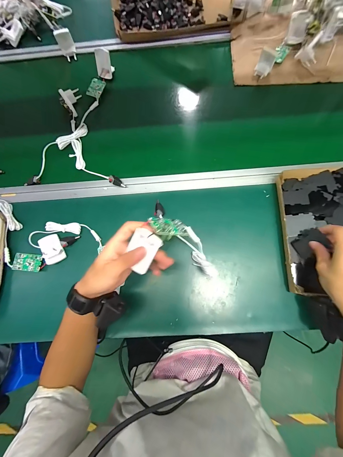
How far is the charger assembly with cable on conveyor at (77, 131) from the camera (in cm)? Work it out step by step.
Opposite edges: (102, 48), (102, 178)
True size ≈ 31.8 cm
Apparent size = 178 - 48 = 130 px
Focal length ≈ 200 px
Depth = focal length · true size / apparent size = 200 · 31.8 / 130 = 48.9 cm
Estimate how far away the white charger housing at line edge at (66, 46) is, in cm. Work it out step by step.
Opposite edges: (61, 28), (75, 60)
True size ≈ 9.4 cm
Apparent size = √((75 - 61)² + (60 - 28)²) = 35 px
Depth = focal length · true size / apparent size = 200 · 9.4 / 35 = 53.7 cm
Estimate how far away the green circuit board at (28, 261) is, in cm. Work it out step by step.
Opposite edges: (13, 261), (42, 263)
True size ≈ 6.0 cm
Apparent size = √((42 - 13)² + (263 - 261)²) = 29 px
Depth = focal length · true size / apparent size = 200 · 6.0 / 29 = 41.4 cm
